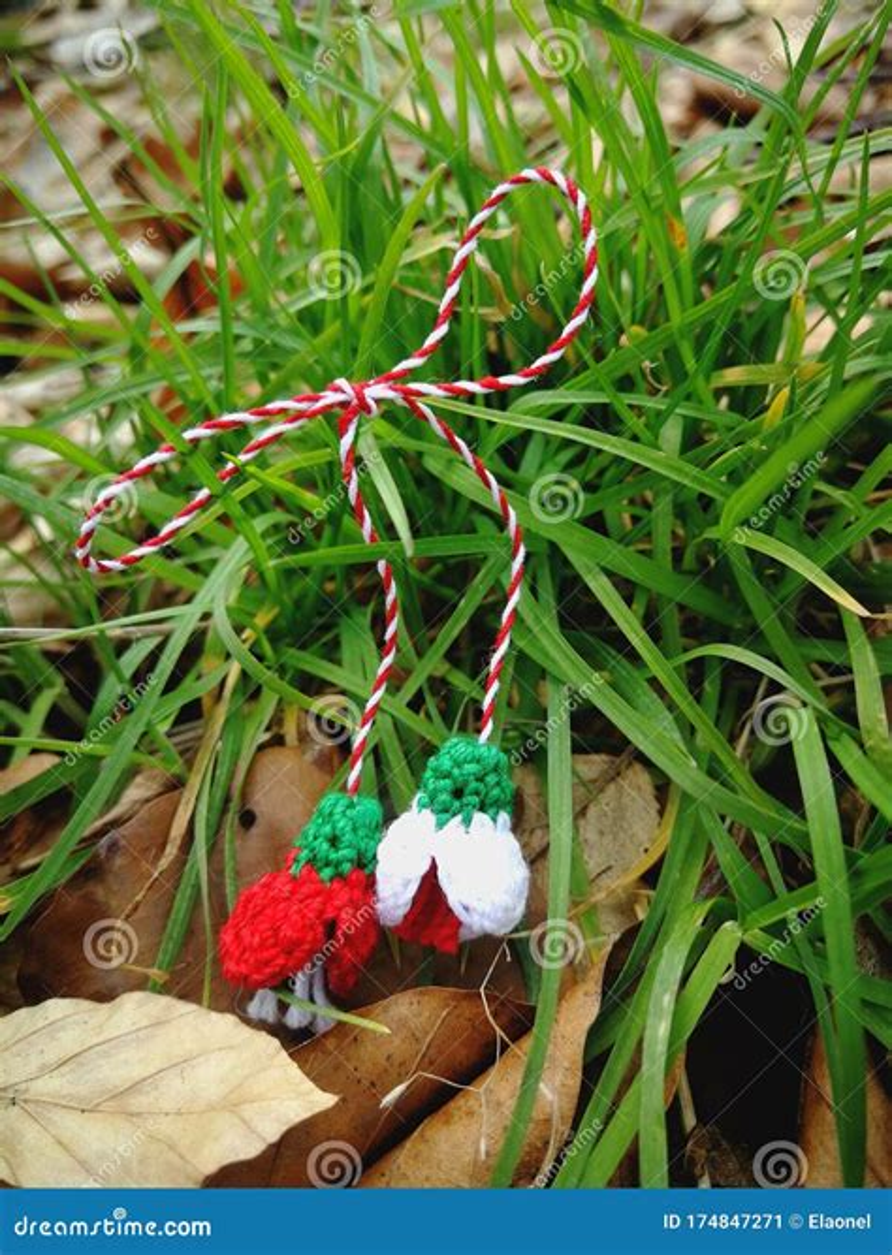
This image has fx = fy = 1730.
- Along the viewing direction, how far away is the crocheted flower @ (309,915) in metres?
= 0.204
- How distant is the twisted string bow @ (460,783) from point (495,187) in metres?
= 0.091
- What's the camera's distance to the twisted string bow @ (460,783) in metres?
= 0.208
